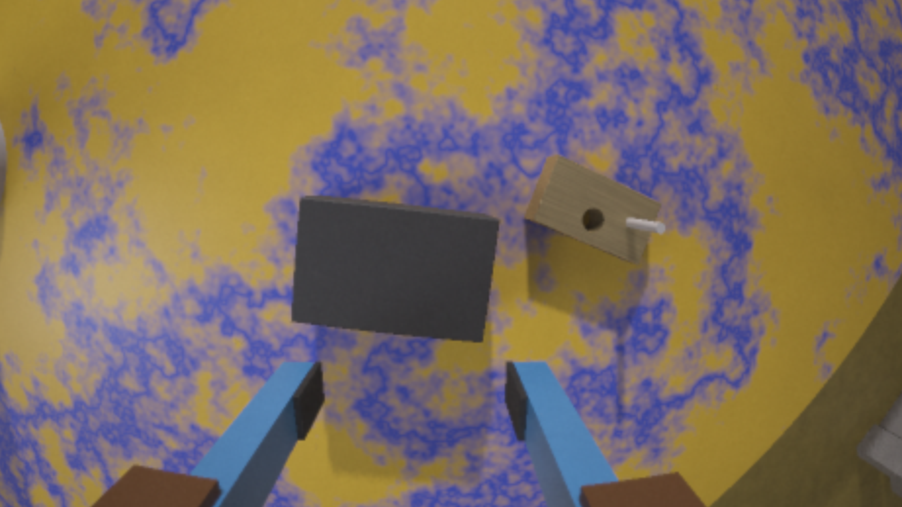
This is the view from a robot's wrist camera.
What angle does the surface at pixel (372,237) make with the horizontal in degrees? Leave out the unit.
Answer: 0
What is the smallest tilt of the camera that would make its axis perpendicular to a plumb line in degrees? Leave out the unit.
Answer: 81
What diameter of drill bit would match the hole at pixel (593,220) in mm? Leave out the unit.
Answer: 12
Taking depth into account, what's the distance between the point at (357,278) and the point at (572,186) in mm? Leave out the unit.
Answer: 107
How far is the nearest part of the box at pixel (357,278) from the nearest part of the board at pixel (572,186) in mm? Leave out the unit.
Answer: 20
